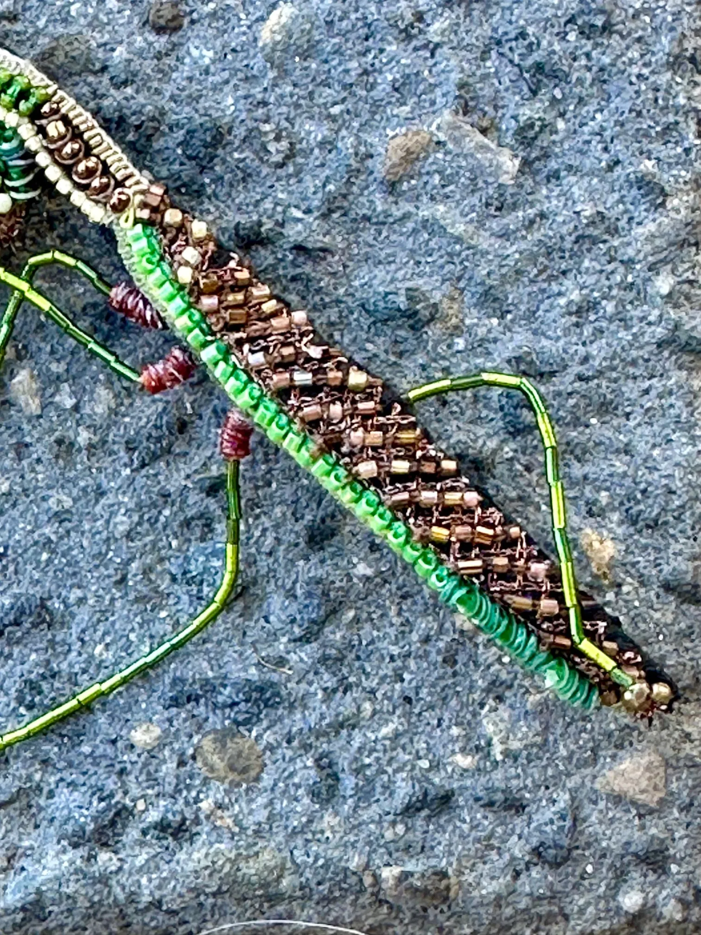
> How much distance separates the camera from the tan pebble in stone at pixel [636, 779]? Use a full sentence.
Seen from the camera, the tan pebble in stone at pixel [636, 779] lies at a depth of 16.3 centimeters.
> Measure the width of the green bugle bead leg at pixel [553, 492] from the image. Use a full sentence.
The span of the green bugle bead leg at pixel [553, 492] from edge to edge is 0.1 centimeters.
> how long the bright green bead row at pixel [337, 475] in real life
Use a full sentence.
The span of the bright green bead row at pixel [337, 475] along its longest direction is 5.5 centimeters.
